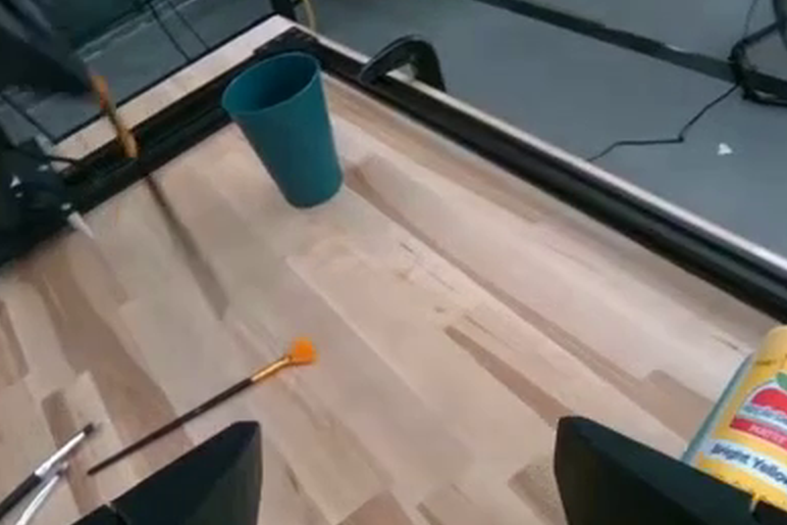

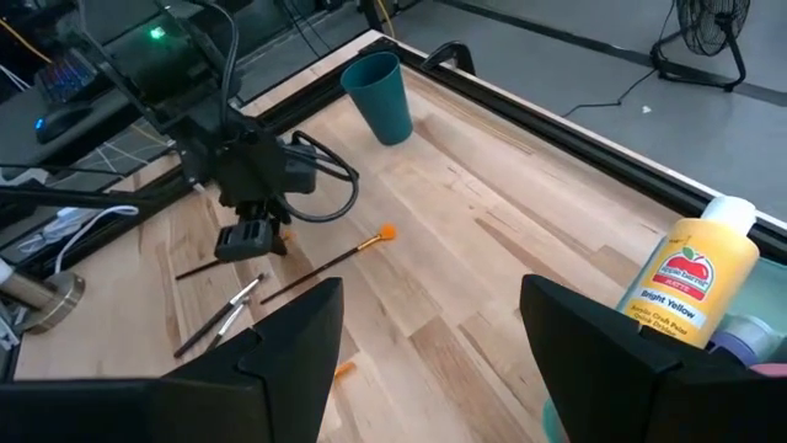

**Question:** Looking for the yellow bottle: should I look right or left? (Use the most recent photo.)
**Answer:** right

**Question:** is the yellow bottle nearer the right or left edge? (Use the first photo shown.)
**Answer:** right

